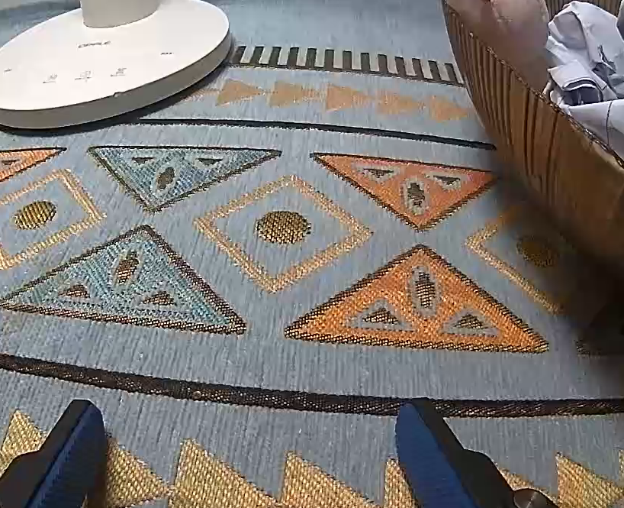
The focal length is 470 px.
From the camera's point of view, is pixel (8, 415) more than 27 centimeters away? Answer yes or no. No
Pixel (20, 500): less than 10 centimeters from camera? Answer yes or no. Yes
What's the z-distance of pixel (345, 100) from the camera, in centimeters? 22.8 centimeters
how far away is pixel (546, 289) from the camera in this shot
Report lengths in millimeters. 158 millimeters
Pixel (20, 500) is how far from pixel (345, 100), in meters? 0.216 meters
